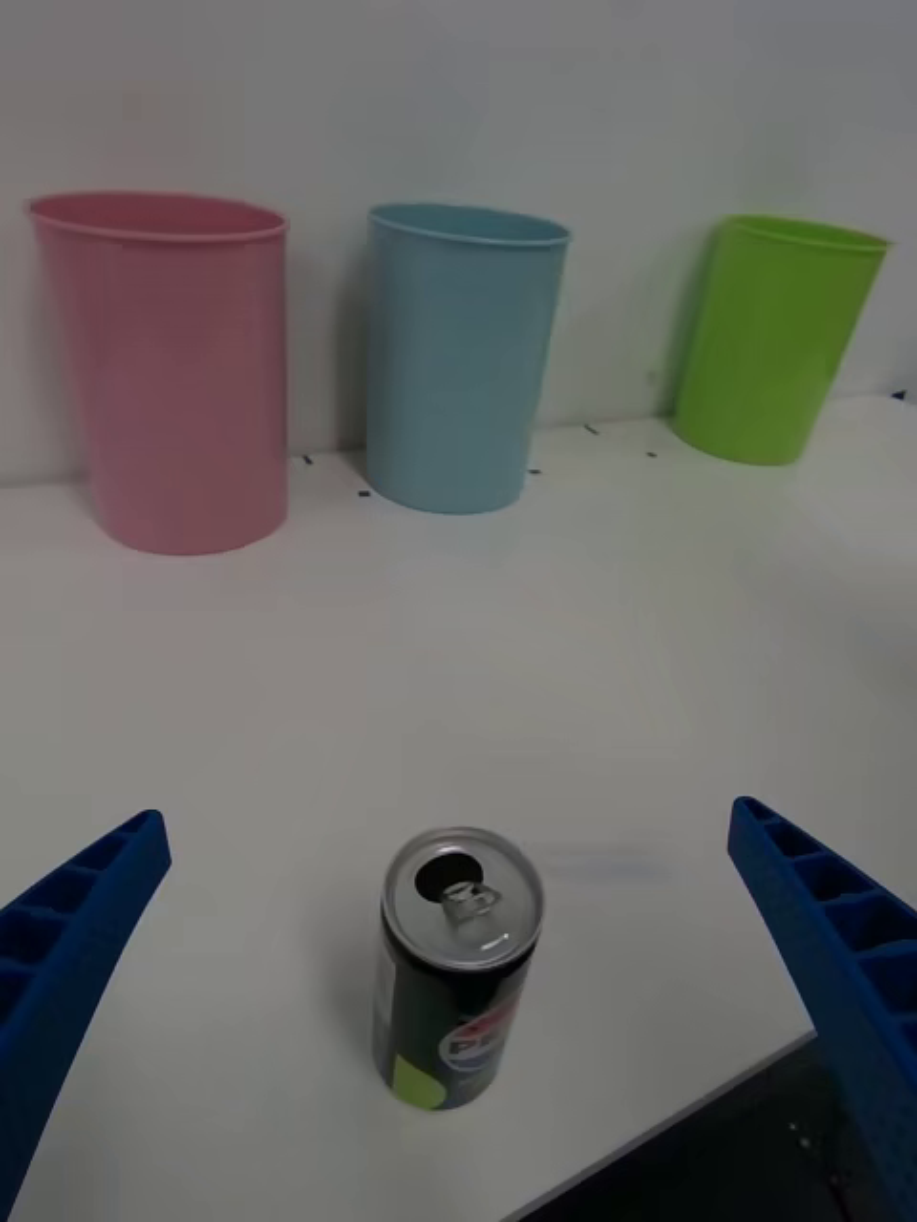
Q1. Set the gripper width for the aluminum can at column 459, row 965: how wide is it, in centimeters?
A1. 4.8 cm

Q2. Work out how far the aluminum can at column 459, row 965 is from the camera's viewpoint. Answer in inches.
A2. 8.7 in

